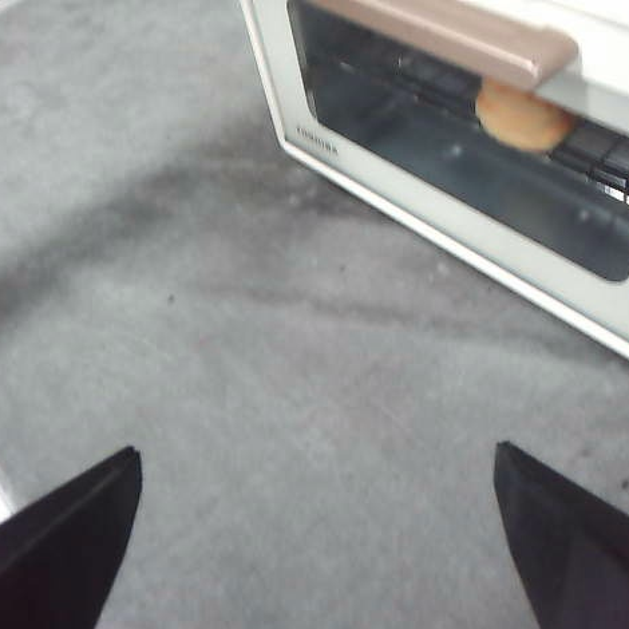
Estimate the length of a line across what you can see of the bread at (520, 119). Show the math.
Physical size ≈ 4.9 cm
Opposite edges: (475, 101), (564, 138)
Size in pixels = √((564 - 475)² + (138 - 101)²) = 96 px
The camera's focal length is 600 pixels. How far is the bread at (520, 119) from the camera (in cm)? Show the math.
Depth = focal length · physical size / size in pixels = 600 · 4.9 / 96 = 30.6 cm
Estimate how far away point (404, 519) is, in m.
0.320
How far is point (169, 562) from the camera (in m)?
0.326
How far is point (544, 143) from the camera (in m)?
0.314
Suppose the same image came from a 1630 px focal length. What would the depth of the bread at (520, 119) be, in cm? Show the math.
Depth = focal length · physical size / size in pixels = 1630 · 4.9 / 96 = 83.2 cm
